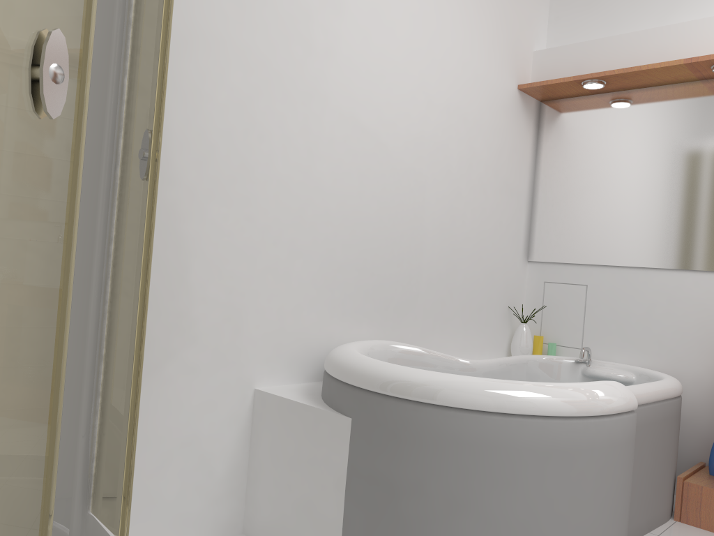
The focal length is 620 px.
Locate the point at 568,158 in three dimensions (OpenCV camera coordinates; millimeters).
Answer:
(1129, -586, 3298)

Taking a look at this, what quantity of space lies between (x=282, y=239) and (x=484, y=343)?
145cm

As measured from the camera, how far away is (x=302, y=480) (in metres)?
1.90

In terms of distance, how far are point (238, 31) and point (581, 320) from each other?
2233 millimetres

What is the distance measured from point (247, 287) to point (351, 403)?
54cm

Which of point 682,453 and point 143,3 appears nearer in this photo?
point 143,3

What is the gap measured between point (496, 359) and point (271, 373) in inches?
44.2

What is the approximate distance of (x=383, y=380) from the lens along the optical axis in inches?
66.9

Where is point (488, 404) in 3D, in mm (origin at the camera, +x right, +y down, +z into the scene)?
(335, 348, 1578)

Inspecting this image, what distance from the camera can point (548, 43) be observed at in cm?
343

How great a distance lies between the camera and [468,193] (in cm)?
295

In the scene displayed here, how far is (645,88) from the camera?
305 centimetres

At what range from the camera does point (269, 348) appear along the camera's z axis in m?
2.12

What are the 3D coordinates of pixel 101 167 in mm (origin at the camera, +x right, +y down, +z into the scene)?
(-588, -230, 1423)

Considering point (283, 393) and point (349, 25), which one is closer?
point (283, 393)

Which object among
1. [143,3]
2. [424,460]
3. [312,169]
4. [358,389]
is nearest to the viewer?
[143,3]

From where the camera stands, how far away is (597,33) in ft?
10.6

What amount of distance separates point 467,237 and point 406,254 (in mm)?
474

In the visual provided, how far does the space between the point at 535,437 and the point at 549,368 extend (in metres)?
1.55

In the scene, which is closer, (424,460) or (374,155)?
(424,460)

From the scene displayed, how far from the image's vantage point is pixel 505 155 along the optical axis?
3.18m

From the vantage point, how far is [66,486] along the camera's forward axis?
149cm

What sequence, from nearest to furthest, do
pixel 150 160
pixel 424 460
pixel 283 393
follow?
pixel 150 160, pixel 424 460, pixel 283 393
